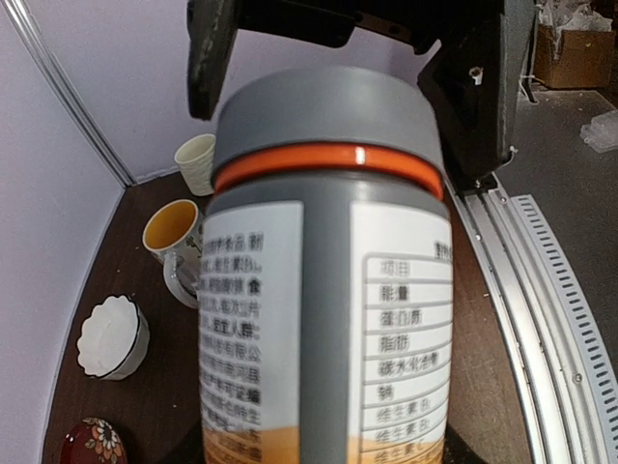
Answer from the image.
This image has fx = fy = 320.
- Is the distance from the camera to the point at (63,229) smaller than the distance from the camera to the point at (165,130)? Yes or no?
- Yes
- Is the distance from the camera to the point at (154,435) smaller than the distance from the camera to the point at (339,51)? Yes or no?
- Yes
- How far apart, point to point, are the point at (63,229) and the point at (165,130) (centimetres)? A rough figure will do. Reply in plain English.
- It's about 33 centimeters.
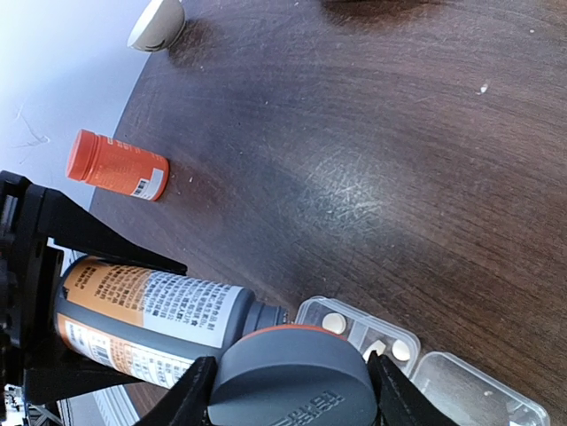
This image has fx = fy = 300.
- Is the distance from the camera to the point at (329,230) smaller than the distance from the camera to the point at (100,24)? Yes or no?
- Yes
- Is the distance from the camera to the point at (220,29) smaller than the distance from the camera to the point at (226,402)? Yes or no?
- No
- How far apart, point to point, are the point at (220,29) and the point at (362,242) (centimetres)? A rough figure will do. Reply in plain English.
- It's about 32 centimeters.
